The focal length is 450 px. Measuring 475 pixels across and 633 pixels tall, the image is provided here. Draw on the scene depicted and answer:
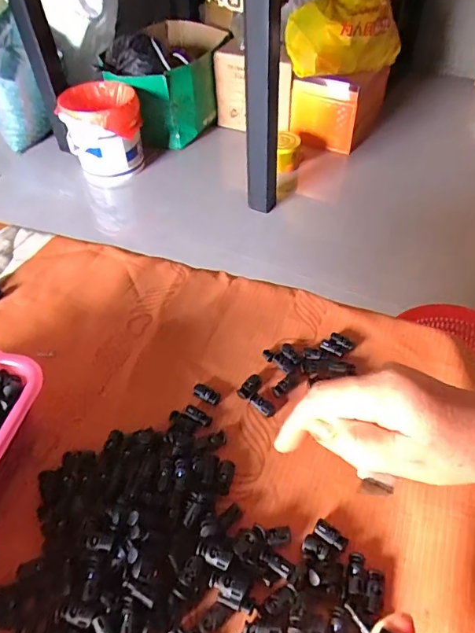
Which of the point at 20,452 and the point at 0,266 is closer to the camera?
the point at 20,452

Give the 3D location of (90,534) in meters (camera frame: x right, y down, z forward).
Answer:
(-0.112, 0.165, 0.349)

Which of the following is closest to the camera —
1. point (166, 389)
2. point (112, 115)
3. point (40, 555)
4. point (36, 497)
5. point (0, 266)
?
point (40, 555)

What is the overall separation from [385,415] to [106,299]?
38.5 cm

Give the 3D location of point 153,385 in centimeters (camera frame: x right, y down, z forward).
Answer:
(-8.5, 7.0, 46.2)

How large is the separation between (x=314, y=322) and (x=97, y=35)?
5.782 feet

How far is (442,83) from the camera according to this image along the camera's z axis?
85.27 inches

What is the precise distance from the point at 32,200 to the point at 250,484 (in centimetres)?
176.1

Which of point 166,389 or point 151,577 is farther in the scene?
point 166,389

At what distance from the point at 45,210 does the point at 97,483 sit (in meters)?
1.637

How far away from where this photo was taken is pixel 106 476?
0.386 meters

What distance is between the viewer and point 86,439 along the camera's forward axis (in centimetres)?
42.6

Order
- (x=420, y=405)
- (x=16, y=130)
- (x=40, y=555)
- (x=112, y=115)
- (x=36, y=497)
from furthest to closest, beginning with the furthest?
1. (x=16, y=130)
2. (x=112, y=115)
3. (x=36, y=497)
4. (x=40, y=555)
5. (x=420, y=405)

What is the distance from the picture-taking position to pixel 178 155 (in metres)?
1.792

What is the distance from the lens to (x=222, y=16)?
1.747 m

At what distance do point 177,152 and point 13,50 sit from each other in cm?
65.5

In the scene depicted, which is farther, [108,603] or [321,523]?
[321,523]

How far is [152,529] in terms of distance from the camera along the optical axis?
1.132 feet

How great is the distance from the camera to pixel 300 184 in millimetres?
1878

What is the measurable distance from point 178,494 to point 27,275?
36.6 cm

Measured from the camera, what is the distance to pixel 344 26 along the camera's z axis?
1442 millimetres

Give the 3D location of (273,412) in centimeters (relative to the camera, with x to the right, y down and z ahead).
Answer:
(3.5, 9.2, 43.1)

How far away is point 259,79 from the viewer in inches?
46.94
